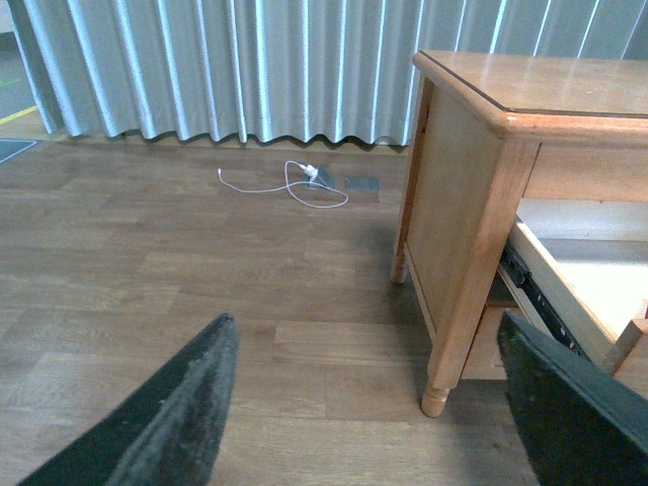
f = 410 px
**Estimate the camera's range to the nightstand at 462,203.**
51.5 cm, roughly.

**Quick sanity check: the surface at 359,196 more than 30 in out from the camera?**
Yes.

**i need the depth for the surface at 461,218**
It's 52.0 cm away.

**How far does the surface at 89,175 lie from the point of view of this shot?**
That's 141.5 cm.

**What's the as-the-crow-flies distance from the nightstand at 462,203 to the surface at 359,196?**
Close to 87.6 cm.

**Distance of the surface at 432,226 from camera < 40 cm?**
No.

